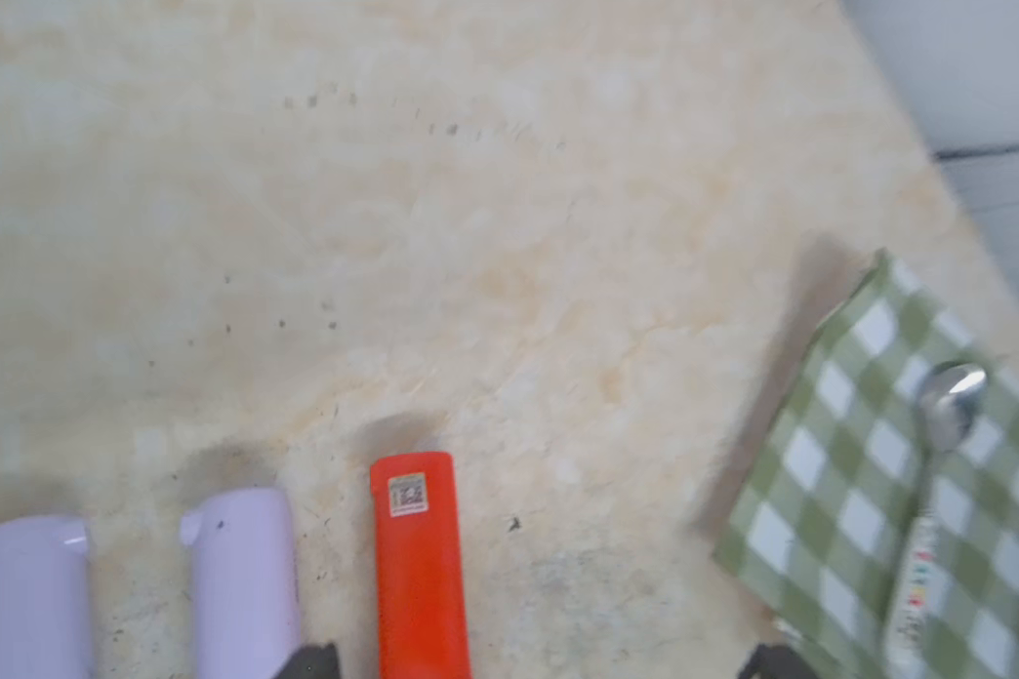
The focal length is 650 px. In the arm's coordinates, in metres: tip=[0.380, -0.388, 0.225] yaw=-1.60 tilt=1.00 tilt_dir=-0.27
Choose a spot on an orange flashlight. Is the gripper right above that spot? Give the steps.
Orange flashlight: pixel (419, 607)
Spot straight below the gripper: (353, 666)
Offset right in the image ≈ 0.018 m
Offset up in the image ≈ 0.019 m
Image right, in the arm's axes = (cos(yaw), sin(yaw)) = (cos(-1.60), sin(-1.60)) = (-0.029, -1.000)
Image up, in the arm's axes = (-sin(yaw), cos(yaw)) = (1.000, -0.029)
Move = offset right × image right + offset up × image up = 0.018 × (-0.029, -1.000) + 0.019 × (1.000, -0.029) = (0.018, -0.019) m
New position = tip + move = (0.380, -0.388) + (0.018, -0.019) = (0.398, -0.407) m
Distance to move = √(0.018² + (-0.019)²) = 0.026 m
Lined up (within 0.02 m)? 0.026 ≥ 0.02, so no
